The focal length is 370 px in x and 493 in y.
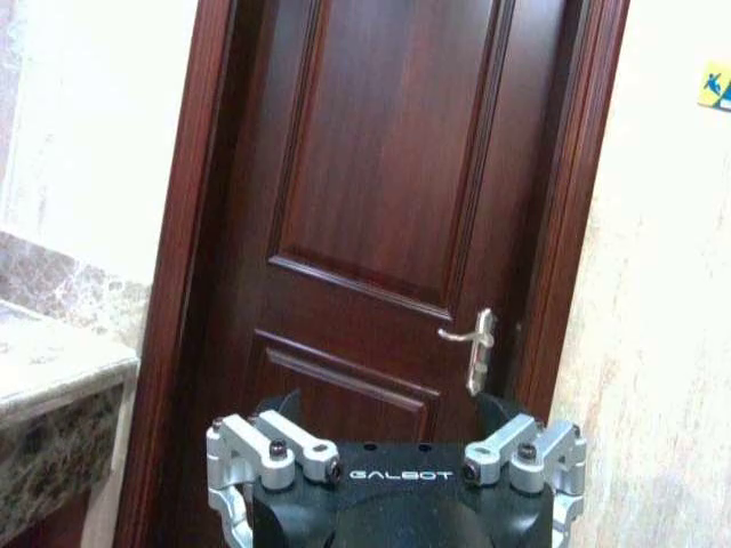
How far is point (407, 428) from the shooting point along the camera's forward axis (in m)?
0.76

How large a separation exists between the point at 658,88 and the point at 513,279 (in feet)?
1.13

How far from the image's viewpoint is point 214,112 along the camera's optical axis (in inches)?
27.16

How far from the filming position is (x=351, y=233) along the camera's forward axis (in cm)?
76.5

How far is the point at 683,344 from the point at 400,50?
655mm

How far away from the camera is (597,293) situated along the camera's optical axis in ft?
2.14

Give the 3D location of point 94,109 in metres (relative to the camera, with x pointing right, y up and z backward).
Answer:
(-0.547, 0.248, -0.724)

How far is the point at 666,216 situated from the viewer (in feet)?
2.11

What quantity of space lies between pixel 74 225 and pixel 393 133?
644mm

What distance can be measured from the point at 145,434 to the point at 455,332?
2.010 feet

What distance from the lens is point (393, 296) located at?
758mm

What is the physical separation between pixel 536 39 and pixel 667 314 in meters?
0.45

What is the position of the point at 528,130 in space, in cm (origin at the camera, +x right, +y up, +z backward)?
(30.7, 21.6, -72.8)

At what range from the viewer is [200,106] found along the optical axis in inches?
27.05

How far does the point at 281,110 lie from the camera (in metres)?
0.77

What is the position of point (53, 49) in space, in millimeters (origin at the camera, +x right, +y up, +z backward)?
(-629, 336, -727)

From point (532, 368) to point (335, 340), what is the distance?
0.38 m

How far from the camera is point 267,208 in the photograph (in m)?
0.78
